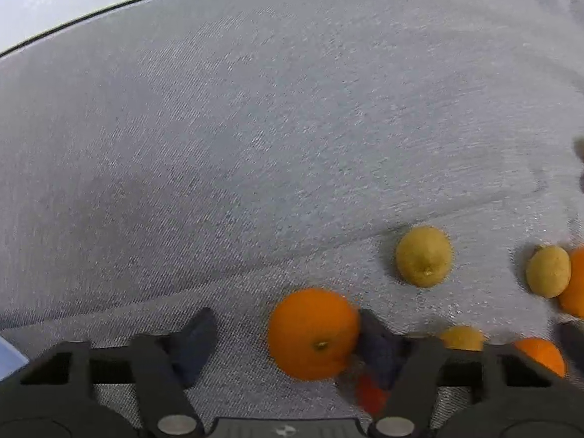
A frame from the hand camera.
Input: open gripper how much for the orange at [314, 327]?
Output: Roughly 1.3 in.
